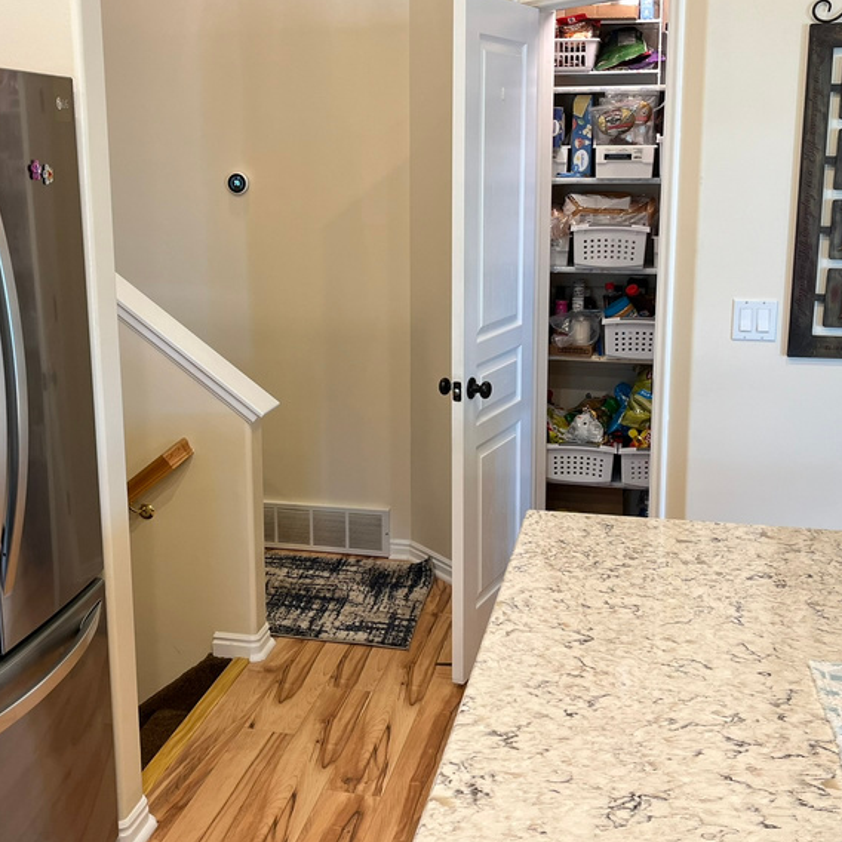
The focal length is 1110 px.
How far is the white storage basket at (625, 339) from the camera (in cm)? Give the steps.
Edge pixels: (602, 339), (654, 339)
Physical span ≈ 20.0 cm
Span in the image = 654 − 602 = 52 px
Distance from the camera = focal length × physical span ÷ span in the image = 1110 × 20.0 ÷ 52 = 426.9 cm
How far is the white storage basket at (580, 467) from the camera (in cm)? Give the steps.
Edge pixels: (546, 462), (613, 466)
Physical span ≈ 26.9 cm
Span in the image = √((613 − 546)² + (466 − 462)²) = 67 px
Distance from the camera = focal length × physical span ÷ span in the image = 1110 × 26.9 ÷ 67 = 445.7 cm
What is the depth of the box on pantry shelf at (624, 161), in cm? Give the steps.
Edge pixels: (594, 161), (654, 161)
Physical span ≈ 22.3 cm
Span in the image = 654 − 594 = 60 px
Distance from the camera = focal length × physical span ÷ span in the image = 1110 × 22.3 ÷ 60 = 412.6 cm
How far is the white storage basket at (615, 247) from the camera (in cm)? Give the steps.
Edge pixels: (573, 248), (646, 246)
Physical span ≈ 27.9 cm
Span in the image = √((646 − 573)² + (248 − 246)²) = 73 px
Distance from the camera = focal length × physical span ÷ span in the image = 1110 × 27.9 ÷ 73 = 424.2 cm
